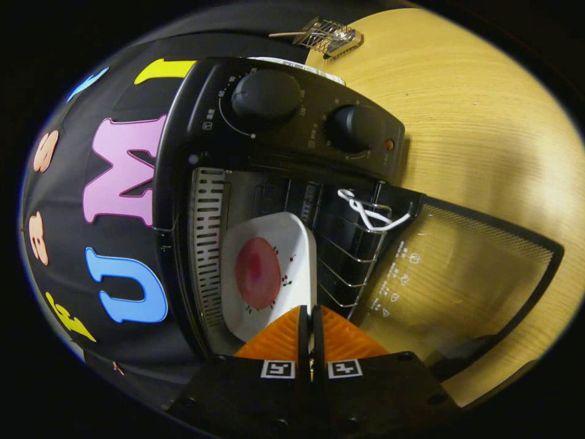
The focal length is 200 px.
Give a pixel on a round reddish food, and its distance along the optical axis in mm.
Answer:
(257, 272), 198 mm

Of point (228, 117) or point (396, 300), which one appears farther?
point (396, 300)

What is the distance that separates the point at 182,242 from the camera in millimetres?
103

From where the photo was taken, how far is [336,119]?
0.352ft

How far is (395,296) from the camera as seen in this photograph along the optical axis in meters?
0.17

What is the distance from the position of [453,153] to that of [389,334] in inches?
8.58

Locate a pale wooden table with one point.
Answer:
(484, 122)

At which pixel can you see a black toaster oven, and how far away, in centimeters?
[283, 140], 10.2 centimeters

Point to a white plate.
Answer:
(274, 244)

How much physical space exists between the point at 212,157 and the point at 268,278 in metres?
0.14

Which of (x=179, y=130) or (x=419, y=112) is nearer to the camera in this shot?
(x=179, y=130)

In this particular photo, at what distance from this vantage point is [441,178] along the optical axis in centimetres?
13.5

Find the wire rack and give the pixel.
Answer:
(353, 256)

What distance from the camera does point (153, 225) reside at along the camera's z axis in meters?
0.09

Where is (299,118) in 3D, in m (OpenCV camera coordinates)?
(0.002, -0.066, 0.101)

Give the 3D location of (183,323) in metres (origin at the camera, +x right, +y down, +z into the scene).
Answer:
(-0.086, 0.088, 0.115)

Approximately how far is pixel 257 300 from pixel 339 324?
11.4 cm

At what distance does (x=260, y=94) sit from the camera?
0.08 meters

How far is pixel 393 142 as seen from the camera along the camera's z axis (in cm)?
13.8

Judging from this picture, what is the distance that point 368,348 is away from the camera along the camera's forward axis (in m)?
0.07

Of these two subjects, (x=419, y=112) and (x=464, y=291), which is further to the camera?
(x=419, y=112)

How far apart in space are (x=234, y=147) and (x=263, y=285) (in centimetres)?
15.4
